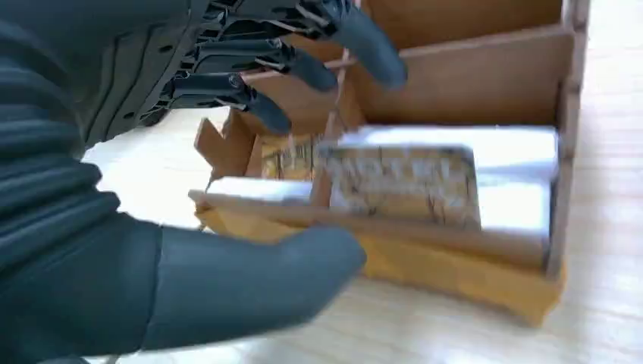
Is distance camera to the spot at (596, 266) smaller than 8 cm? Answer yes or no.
no

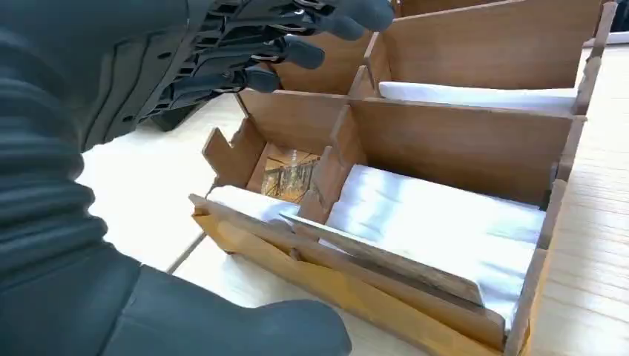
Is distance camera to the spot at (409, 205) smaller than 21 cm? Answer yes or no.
yes

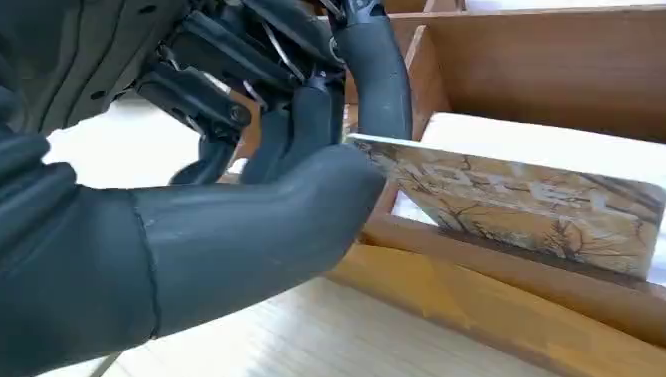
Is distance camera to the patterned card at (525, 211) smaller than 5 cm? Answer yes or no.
no

